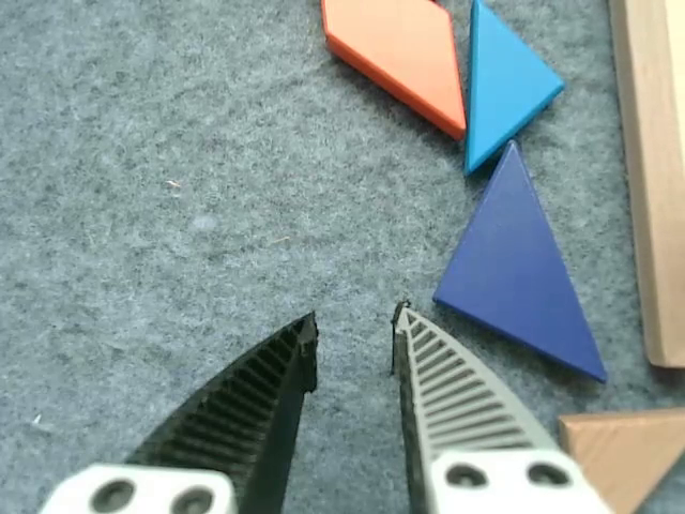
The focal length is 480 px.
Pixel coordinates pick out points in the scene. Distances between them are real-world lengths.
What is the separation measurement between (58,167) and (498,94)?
13.5cm

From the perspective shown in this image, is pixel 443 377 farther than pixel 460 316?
No

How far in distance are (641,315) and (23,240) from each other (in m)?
0.184

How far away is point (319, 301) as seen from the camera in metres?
0.140

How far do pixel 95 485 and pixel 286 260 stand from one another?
0.268ft

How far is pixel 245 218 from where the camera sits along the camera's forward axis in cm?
14.5

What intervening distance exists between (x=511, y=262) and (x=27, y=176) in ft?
0.494

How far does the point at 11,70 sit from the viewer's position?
161 mm

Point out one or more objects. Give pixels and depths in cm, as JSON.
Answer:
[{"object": "dark blue triangle", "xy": [518, 267], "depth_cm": 12.4}]

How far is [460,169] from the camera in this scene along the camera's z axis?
13.9cm

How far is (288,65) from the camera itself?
148 millimetres

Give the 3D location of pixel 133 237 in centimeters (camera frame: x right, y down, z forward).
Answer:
(-6.4, -0.6, 14.9)

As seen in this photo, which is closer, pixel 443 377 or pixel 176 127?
pixel 443 377

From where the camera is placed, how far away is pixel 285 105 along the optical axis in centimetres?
14.7

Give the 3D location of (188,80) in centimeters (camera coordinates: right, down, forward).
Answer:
(-4.8, -5.5, 15.2)

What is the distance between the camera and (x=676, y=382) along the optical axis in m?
0.126

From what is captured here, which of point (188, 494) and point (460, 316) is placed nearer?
point (188, 494)

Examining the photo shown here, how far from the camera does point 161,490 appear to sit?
2.71 inches
